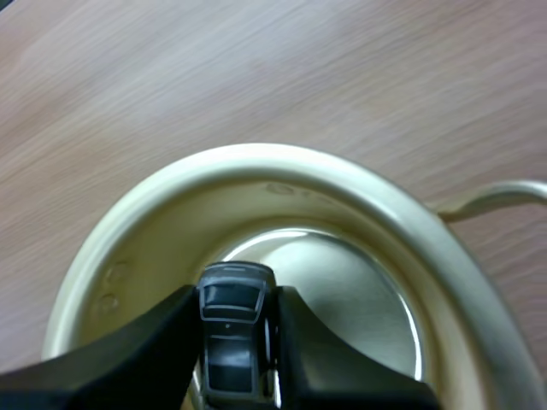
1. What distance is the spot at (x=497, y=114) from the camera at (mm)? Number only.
149
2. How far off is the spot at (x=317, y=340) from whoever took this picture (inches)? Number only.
2.9
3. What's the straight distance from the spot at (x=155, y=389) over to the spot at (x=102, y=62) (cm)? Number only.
25.0
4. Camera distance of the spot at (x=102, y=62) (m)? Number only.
0.247
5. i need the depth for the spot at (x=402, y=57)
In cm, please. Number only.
16.8
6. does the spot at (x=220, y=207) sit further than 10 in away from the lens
no
